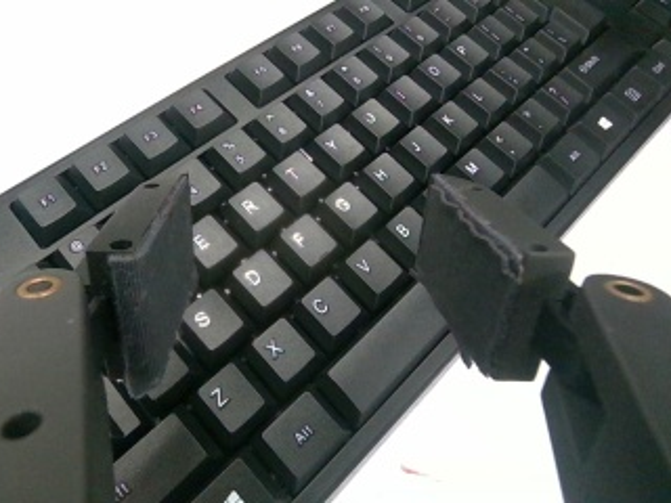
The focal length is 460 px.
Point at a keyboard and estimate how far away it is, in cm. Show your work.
Pixel: (435, 107)
Endpoints: (231, 61), (423, 386)
Span in pixels = √((423 − 231)² + (386 − 61)²) = 377 px
Actual span ≈ 13.0 cm
Depth = focal length × actual span ÷ span in pixels = 460 × 13.0 ÷ 377 = 15.9 cm
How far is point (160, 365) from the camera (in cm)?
8.4
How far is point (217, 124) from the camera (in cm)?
15.4
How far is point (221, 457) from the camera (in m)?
0.12
